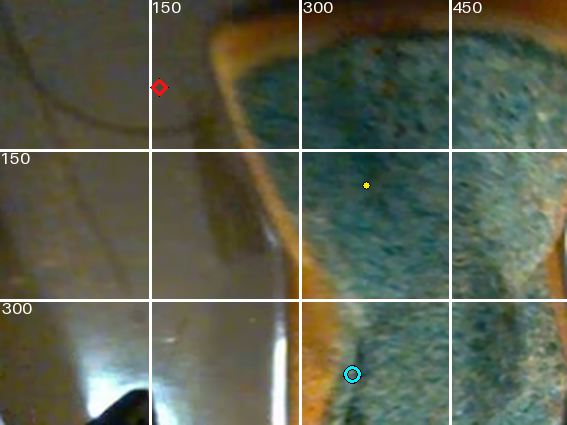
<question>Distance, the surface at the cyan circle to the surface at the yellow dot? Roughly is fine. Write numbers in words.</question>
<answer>three centimetres</answer>
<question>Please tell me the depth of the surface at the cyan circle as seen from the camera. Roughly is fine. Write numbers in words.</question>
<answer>eleven centimetres</answer>
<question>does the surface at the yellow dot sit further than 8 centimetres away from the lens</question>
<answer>yes</answer>
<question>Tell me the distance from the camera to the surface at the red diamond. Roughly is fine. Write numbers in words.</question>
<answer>twelve centimetres</answer>
